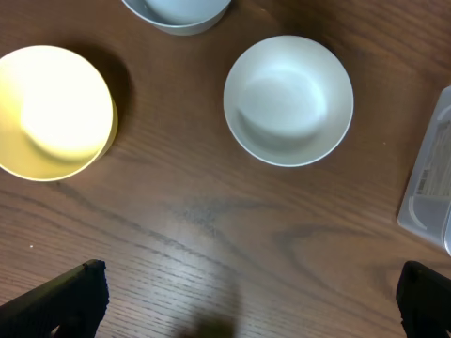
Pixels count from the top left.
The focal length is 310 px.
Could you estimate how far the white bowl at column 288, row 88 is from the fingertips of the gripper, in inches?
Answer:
Approximately 10.2 inches
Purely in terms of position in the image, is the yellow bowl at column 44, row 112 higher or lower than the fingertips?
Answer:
Higher
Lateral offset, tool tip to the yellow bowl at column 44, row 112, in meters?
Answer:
0.205 meters to the left
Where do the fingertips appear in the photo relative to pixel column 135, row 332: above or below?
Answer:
Above
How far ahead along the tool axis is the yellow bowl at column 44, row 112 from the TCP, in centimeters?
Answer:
Approximately 22.9 centimeters
